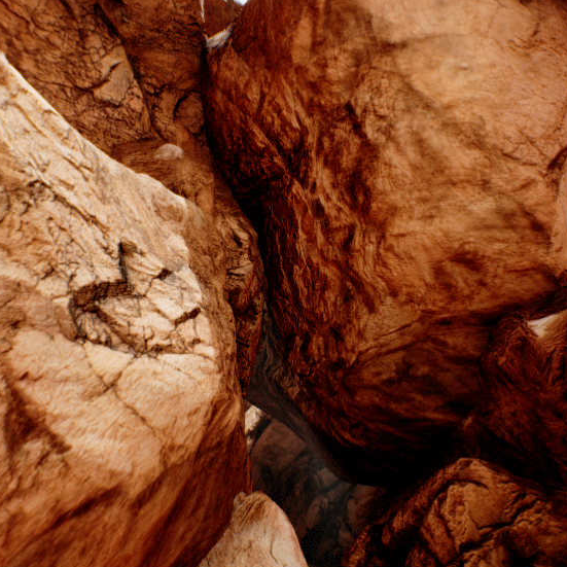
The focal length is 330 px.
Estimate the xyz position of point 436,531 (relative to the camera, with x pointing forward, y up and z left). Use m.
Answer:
(9.43, -6.84, -4.25)

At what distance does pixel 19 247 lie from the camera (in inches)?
171

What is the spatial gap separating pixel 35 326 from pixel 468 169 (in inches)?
482

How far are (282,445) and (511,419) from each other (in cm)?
2165

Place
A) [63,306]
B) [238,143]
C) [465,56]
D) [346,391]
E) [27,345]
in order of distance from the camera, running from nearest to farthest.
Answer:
1. [27,345]
2. [63,306]
3. [465,56]
4. [346,391]
5. [238,143]

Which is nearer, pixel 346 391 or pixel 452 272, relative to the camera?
pixel 452 272

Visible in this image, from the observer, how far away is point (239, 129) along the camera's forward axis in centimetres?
1698

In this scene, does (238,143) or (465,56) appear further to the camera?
(238,143)

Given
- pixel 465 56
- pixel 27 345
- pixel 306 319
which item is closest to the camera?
pixel 27 345

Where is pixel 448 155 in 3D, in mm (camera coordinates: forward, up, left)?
(10622, 4198, -5397)

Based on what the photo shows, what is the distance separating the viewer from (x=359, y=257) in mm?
12877

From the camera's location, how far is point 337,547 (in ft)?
77.2

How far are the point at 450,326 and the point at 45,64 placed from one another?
17.5 meters

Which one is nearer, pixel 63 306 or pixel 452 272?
pixel 63 306

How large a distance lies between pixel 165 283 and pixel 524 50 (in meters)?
14.0

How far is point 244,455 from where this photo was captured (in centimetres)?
795

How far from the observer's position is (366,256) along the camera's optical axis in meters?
12.6

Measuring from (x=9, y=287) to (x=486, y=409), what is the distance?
1492cm

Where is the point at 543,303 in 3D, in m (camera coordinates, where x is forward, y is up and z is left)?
(12.02, -0.69, -9.47)

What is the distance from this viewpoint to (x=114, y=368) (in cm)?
512

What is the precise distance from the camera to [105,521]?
4579 mm

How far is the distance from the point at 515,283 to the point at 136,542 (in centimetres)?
1313

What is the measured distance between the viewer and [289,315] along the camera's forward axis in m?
17.2
